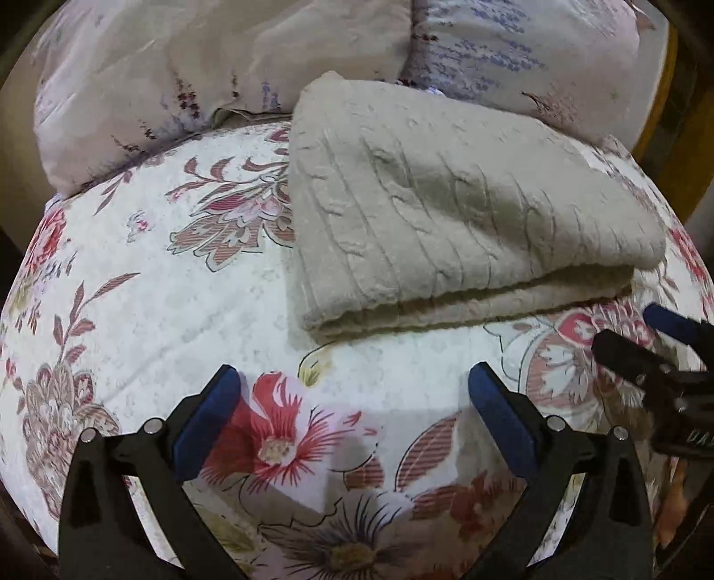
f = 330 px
(1) What's the range from the camera to the point at (558, 206)?
Solution: Depth: 12.6 cm.
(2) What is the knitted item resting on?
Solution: The knitted item is resting on a floral-patterned fabric surface.
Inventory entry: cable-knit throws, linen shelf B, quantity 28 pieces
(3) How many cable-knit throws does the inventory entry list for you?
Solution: 28 pieces
(4) Compute the depth of the beige ribbed knit garment at pixel (446, 210) in camera coordinates.
Solution: 13.7 cm.
(5) Compute the depth of the point at (265, 451) in camera coordinates.
Solution: It's 12.5 cm away.
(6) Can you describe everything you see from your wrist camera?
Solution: A folded beige cable-knit item lies on white fabric printed with red, pink and brown flowers and leaves. Pale pillows with a floral print sit behind it. Black gripper fingers with blue pads reach in from the bottom, and part of another black and blue gripper shows at the right edge.
(7) Given the point at (487, 488) and the floral bedsheet at pixel (156, 290), return the one closer to the camera.
Solution: The point at (487, 488), I think.
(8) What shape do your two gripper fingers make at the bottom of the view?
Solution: Angled, like two bent arms
